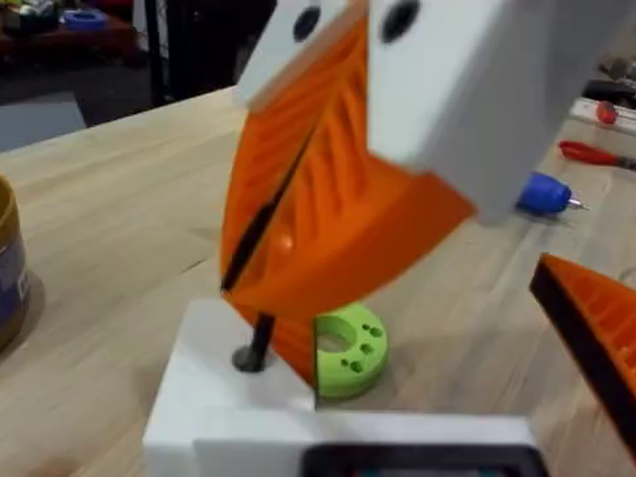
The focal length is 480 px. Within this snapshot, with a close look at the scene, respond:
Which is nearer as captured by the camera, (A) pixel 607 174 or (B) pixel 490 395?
(B) pixel 490 395

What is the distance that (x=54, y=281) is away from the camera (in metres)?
0.395

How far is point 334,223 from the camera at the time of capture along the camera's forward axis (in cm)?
11.4

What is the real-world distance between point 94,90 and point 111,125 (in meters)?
2.210

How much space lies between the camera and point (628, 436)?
0.095 meters

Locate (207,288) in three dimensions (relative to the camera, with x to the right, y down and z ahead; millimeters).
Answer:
(-94, 42, 410)

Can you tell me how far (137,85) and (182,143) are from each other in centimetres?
235.5

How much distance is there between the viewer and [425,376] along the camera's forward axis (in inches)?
14.18

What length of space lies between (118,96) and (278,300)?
108.32 inches

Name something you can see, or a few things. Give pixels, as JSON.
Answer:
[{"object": "dark screw", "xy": [253, 347]}]

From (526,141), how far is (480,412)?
279mm

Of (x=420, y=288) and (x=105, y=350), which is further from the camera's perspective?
(x=420, y=288)

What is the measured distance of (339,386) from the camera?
0.324 m

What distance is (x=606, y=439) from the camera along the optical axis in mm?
333

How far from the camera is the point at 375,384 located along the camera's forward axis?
34.9cm

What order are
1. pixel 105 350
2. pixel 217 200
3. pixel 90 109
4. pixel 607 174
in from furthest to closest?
pixel 90 109 → pixel 607 174 → pixel 217 200 → pixel 105 350

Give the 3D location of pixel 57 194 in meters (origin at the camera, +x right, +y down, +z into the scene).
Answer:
(-0.272, -0.046, 0.501)

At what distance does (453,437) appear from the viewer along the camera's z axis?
0.223 ft
